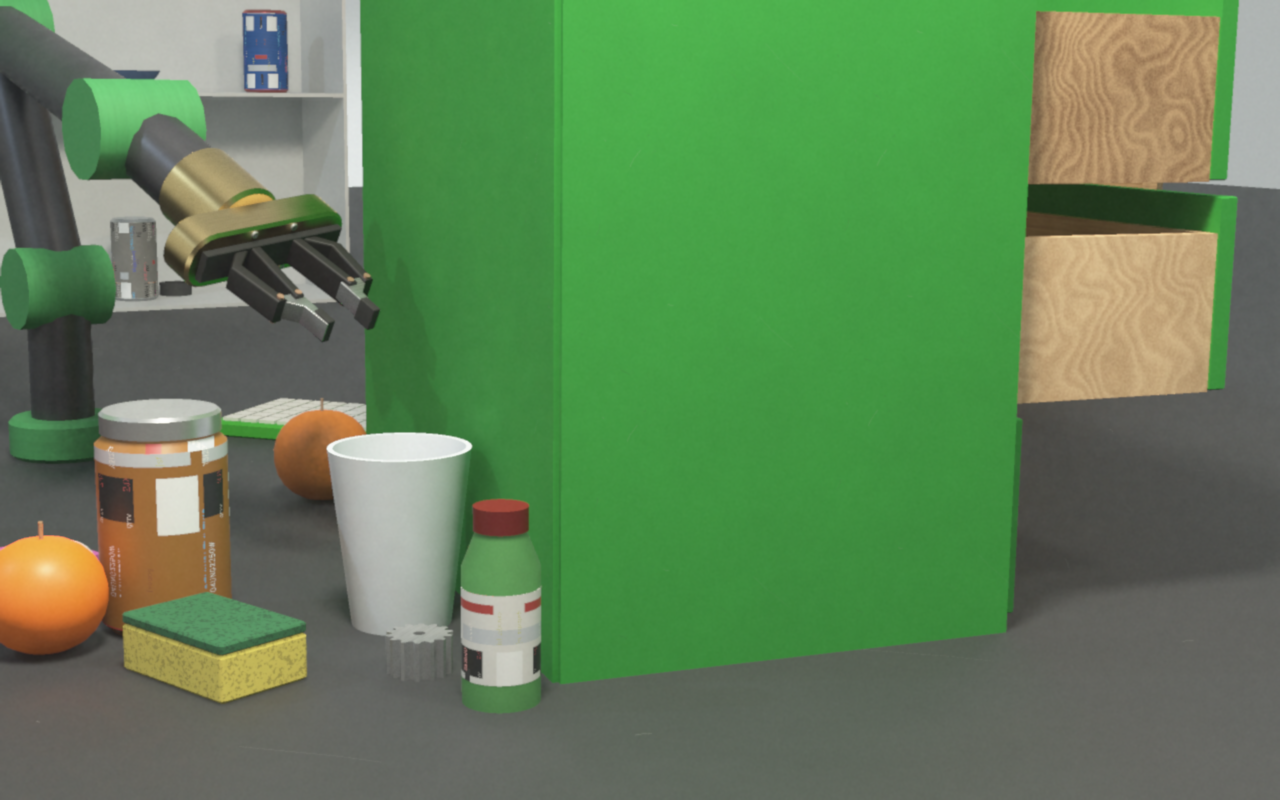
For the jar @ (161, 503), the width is 7.6 centimetres.
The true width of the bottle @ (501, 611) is 4.2 centimetres.
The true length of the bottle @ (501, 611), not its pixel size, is 11.3 centimetres.
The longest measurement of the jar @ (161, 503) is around 12.1 centimetres.
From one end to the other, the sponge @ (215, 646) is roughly 10.9 centimetres.
